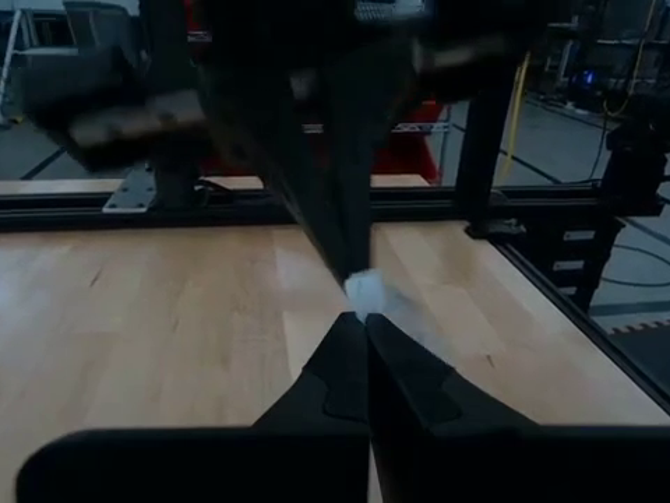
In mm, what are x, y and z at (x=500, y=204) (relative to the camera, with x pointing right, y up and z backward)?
(210, 59, -579)

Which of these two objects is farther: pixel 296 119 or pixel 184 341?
pixel 184 341

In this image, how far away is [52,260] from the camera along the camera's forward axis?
444 mm

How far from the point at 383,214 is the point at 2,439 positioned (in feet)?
1.40

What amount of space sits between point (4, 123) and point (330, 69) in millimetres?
4712

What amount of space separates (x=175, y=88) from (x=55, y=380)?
0.24 metres

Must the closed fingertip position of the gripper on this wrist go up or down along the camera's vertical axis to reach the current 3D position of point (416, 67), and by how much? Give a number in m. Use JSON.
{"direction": "up", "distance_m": 0.091}

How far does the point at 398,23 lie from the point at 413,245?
14.23 inches

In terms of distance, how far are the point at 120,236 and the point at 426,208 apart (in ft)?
1.19

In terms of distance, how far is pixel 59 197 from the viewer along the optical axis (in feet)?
1.78

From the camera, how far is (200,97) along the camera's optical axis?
0.534 ft

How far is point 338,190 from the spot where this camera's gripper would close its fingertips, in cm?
6.0

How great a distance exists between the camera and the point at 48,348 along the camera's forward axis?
331 millimetres

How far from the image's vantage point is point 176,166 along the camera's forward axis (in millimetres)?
502

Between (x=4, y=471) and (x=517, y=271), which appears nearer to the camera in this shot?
(x=4, y=471)

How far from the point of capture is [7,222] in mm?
493

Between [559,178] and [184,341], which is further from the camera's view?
[559,178]

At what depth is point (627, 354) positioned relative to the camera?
13.96 inches

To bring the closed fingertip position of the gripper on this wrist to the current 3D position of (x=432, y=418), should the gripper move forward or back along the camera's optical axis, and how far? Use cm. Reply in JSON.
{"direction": "back", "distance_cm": 4.9}

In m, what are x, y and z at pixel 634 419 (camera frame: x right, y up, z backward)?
(0.196, -0.110, -0.296)

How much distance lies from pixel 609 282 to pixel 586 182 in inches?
61.91

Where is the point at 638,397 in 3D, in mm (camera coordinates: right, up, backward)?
(211, -102, -315)

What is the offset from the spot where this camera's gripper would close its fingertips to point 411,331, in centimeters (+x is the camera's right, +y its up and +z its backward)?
(5.4, -4.6, -26.0)

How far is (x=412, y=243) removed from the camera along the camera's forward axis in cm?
51.6

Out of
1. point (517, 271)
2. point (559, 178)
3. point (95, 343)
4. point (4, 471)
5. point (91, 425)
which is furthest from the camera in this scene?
point (559, 178)

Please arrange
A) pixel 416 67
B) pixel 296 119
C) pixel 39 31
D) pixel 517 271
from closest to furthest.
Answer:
pixel 296 119 < pixel 416 67 < pixel 517 271 < pixel 39 31

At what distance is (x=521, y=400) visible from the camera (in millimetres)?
308
